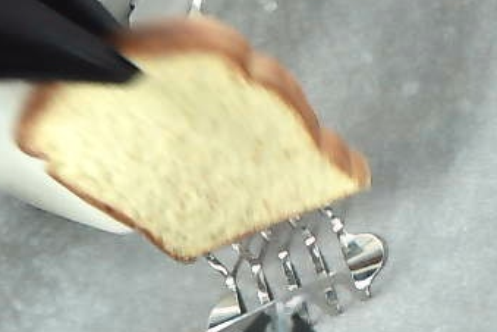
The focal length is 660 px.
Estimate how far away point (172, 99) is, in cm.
23.8
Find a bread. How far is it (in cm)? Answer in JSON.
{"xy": [205, 150], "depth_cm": 25.4}
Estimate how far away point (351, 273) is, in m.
0.38
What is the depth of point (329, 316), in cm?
37.9
